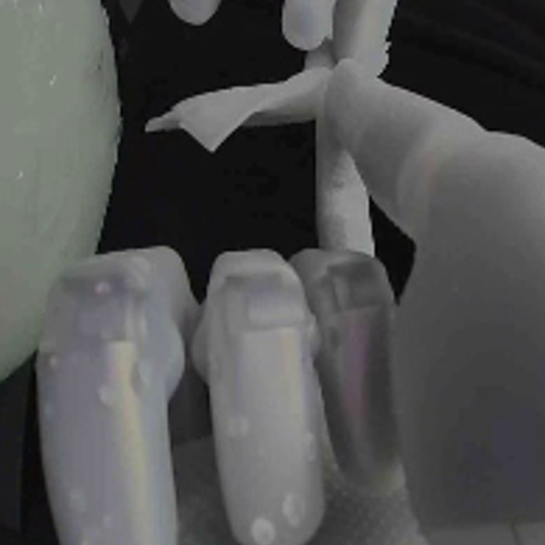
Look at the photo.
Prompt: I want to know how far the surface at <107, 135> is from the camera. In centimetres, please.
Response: 14.2 cm

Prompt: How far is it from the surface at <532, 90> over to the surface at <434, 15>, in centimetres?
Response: 32.8 cm

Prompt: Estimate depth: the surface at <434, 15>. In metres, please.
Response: 0.819 m

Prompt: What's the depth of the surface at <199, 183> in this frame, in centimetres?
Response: 65.9 cm

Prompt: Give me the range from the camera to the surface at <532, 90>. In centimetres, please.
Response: 79.4 cm

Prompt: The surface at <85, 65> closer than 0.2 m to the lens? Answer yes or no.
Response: Yes

